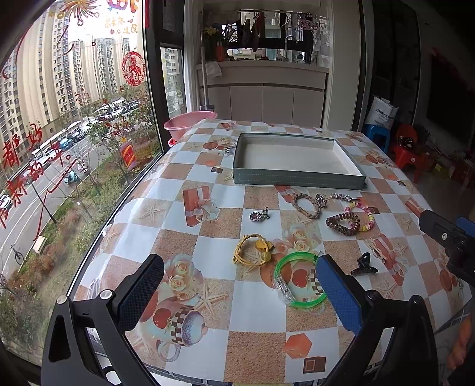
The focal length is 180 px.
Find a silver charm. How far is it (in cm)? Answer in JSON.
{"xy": [259, 215], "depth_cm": 29.9}
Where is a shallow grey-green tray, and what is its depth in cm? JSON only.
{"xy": [297, 178], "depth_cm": 34.8}
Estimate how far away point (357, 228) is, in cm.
25.7
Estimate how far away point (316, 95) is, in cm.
136.1
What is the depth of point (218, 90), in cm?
143.9
